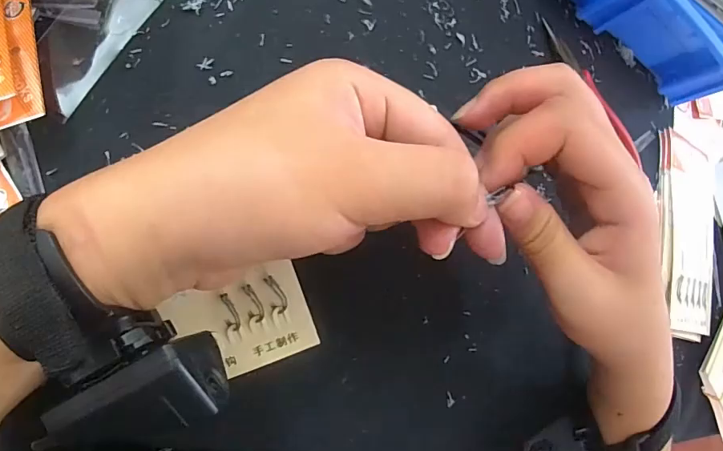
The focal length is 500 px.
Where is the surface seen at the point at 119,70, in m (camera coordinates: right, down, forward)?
(-0.109, -0.075, 0.203)

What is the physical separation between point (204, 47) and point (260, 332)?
137 mm

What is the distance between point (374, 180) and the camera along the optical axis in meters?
0.135

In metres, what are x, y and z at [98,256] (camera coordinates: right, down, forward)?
(-0.074, 0.008, 0.126)

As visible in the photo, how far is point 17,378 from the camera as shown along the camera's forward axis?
0.132 meters

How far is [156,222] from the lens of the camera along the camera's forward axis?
0.127 m

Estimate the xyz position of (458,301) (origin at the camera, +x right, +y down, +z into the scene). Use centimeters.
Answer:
(5.1, 3.8, 25.1)

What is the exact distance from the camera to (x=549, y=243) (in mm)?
181

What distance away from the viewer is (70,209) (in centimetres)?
12.4

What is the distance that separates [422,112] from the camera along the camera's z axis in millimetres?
169

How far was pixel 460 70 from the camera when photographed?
10.37 inches

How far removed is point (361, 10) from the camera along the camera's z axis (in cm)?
24.6

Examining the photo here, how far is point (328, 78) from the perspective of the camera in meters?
0.159
